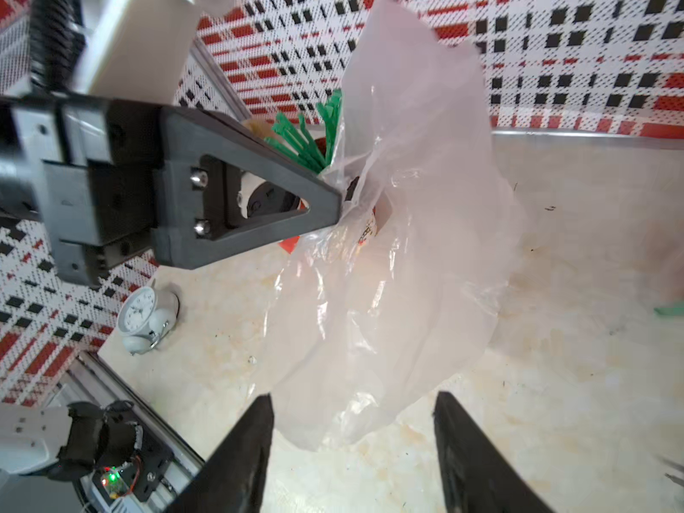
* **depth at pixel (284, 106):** 839 millimetres
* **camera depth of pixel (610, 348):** 354 millimetres
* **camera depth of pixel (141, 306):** 638 millimetres
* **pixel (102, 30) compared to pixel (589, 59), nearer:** pixel (102, 30)
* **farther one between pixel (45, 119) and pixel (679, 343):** pixel (679, 343)
